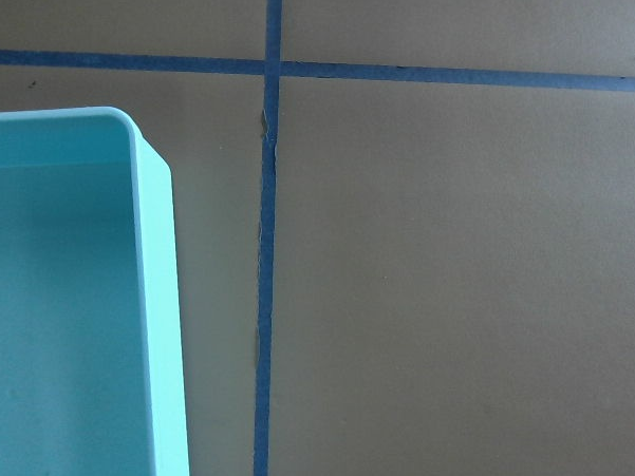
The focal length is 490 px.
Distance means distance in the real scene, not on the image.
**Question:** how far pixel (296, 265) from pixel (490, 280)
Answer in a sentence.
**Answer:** The distance separating pixel (296, 265) and pixel (490, 280) is roughly 14.2 cm.

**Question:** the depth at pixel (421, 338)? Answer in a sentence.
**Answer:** The distance from the camera to pixel (421, 338) is 35.4 cm.

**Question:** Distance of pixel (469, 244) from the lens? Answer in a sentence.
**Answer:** The distance between the lens and pixel (469, 244) is 35.4 cm.

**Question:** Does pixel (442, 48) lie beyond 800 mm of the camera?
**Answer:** no

